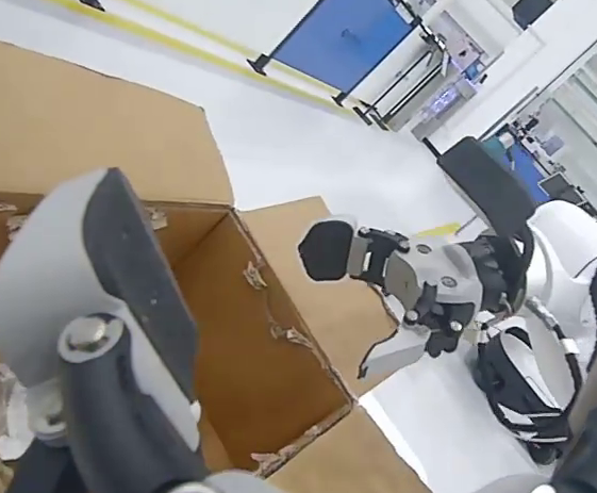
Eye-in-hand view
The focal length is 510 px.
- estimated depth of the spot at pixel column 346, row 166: 3.81 m
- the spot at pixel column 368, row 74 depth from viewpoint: 4.80 m
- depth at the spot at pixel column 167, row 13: 2.88 m
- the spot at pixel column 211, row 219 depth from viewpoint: 0.54 m
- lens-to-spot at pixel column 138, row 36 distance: 2.69 m
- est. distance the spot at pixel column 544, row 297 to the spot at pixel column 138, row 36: 2.77 m
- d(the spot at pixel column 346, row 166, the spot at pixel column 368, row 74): 1.49 m
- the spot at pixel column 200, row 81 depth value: 2.91 m
